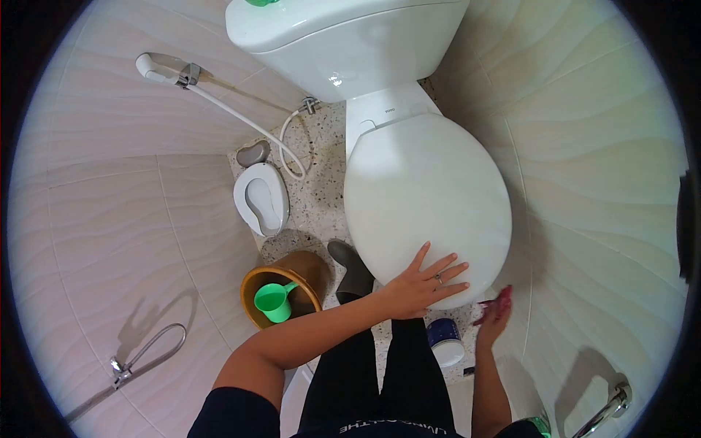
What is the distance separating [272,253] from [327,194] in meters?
0.425

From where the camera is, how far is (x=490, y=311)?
45.0 centimetres

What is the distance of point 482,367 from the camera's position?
35.7cm

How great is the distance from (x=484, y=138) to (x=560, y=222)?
0.346 m

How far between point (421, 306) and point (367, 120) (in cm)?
44.4

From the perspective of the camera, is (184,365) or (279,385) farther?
(184,365)

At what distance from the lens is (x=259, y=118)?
2.538ft

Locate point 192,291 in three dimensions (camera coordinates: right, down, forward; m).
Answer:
(-0.568, 0.230, 0.625)

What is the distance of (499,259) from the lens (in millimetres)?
368

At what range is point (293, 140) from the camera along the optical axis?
93.3 centimetres

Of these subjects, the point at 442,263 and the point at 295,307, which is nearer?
the point at 442,263

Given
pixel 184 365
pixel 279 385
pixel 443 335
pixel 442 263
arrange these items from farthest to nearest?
1. pixel 443 335
2. pixel 184 365
3. pixel 442 263
4. pixel 279 385

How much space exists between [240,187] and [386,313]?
3.104 feet

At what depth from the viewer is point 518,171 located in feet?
1.323

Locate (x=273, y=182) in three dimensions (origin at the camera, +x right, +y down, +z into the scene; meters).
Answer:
(-0.356, -0.203, 0.965)

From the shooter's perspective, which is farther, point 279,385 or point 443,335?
point 443,335

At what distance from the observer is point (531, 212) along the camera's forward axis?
15.54 inches

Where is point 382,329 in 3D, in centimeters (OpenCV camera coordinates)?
(15.8, 53.1, 107.8)

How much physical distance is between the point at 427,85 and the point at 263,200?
90.1 centimetres

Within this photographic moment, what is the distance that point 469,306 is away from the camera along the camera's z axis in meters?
1.000

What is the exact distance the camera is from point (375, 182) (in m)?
0.469

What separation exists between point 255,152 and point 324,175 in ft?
1.192

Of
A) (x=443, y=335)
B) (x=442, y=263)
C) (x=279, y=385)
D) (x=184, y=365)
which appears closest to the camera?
(x=279, y=385)
